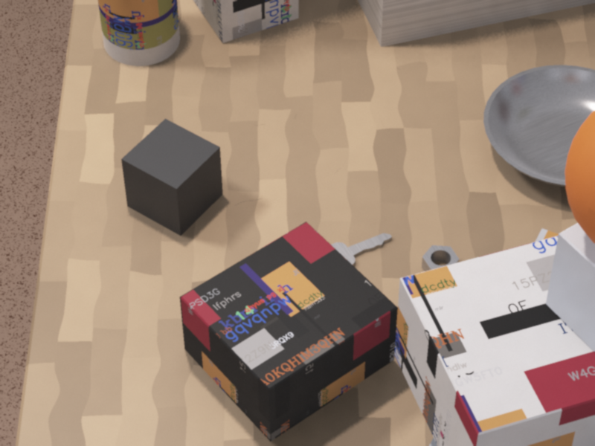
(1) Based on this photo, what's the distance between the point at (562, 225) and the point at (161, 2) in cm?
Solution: 30 centimeters
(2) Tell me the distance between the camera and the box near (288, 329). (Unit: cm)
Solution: The box near (288, 329) sits about 86 centimeters away.
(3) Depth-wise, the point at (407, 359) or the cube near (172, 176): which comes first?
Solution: The point at (407, 359), it seems.
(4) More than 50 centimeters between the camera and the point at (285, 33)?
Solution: Yes
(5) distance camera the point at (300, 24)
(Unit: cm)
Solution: Roughly 110 centimeters from the viewpoint.
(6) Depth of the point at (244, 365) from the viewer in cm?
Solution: Approximately 84 centimeters.
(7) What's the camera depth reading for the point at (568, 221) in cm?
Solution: Its depth is about 98 centimeters.
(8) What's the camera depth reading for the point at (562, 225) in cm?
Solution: About 97 centimeters from the camera.
